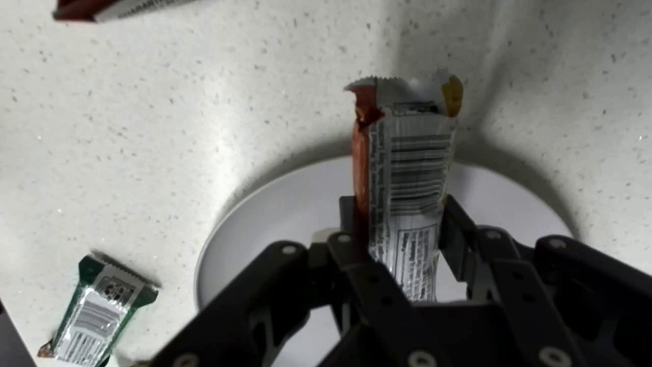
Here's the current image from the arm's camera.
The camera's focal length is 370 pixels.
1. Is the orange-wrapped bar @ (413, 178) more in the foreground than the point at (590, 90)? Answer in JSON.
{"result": true}
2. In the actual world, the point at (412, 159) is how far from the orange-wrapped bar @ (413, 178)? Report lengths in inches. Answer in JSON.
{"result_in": 0.3}
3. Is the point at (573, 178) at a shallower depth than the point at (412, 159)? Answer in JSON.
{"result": false}
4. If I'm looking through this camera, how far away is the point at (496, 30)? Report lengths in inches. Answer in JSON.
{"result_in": 7.1}
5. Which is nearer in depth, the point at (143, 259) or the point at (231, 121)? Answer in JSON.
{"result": "point at (231, 121)"}
